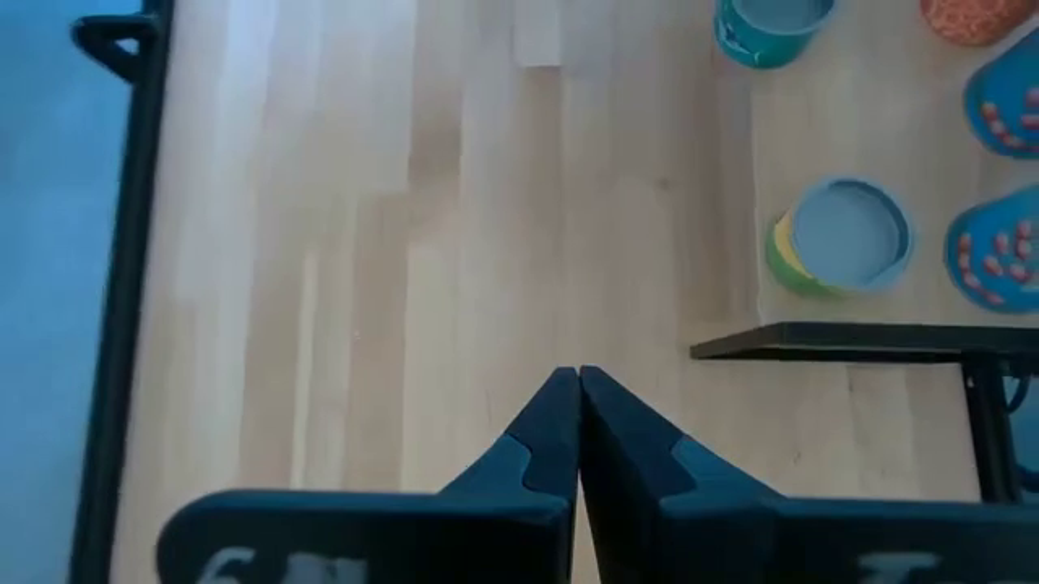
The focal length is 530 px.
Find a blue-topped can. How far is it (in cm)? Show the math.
Position in the image: (767, 30)
Edge pixels: (715, 34), (814, 34)
Apparent span = 814 - 715 = 99 px
Actual span: about 5.7 cm
Depth = focal length * actual span / apparent span = 530 * 5.7 / 99 = 30.5 cm
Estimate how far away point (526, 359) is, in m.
0.454
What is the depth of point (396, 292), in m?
0.470
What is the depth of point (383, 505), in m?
0.035
